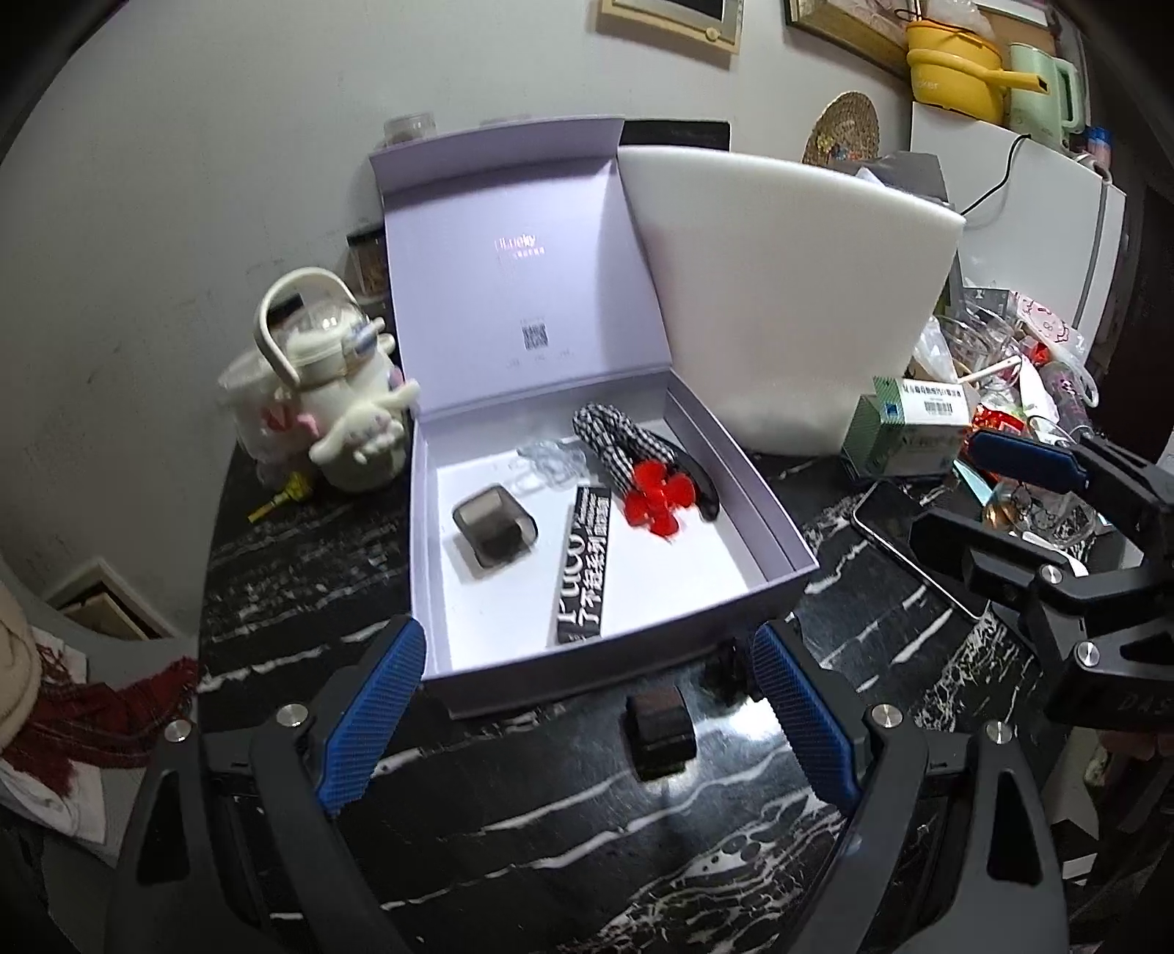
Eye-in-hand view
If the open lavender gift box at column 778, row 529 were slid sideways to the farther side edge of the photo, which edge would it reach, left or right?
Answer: left
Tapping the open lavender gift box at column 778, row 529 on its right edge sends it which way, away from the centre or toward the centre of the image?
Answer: toward the centre
